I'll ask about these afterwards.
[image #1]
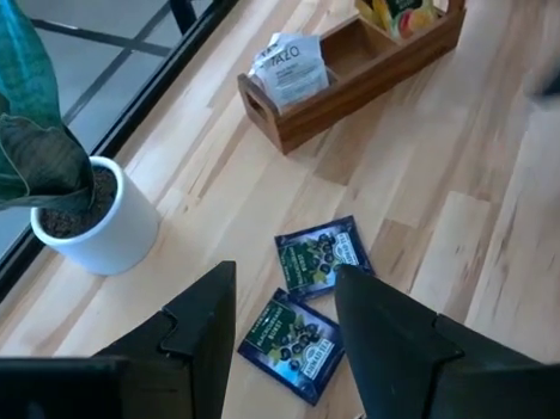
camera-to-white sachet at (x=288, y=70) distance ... 386mm.
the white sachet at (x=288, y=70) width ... 75mm.
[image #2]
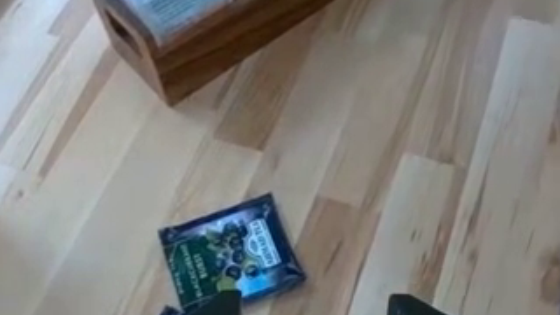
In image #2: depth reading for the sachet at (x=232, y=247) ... 352mm.
